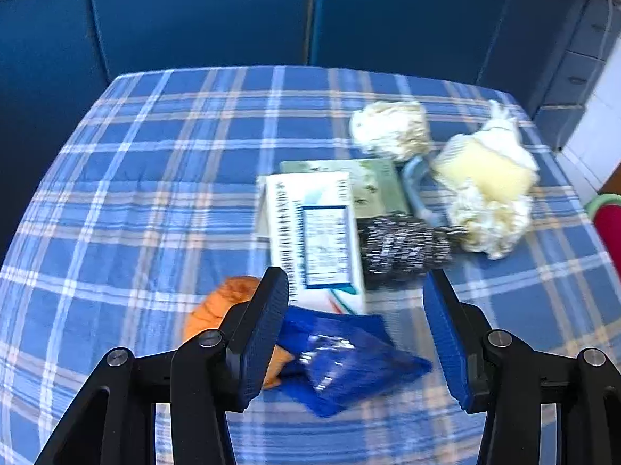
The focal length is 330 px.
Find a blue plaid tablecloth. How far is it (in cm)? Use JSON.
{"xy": [152, 198], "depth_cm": 23.1}
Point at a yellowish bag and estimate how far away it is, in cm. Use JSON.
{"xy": [488, 176], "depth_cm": 26.6}
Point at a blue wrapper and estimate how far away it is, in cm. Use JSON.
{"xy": [350, 364], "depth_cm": 14.1}
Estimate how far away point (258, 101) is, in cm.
33.4
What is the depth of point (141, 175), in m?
0.245
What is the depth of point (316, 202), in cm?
19.1
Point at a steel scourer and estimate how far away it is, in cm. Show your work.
Pixel: (403, 246)
Edges: (407, 214), (417, 277)
Apparent span = sqrt((417 - 407)^2 + (277 - 214)^2) = 64 px
Actual span ≈ 3.9 cm
Distance from the camera = focal length * actual span / apparent span = 330 * 3.9 / 64 = 20.1 cm
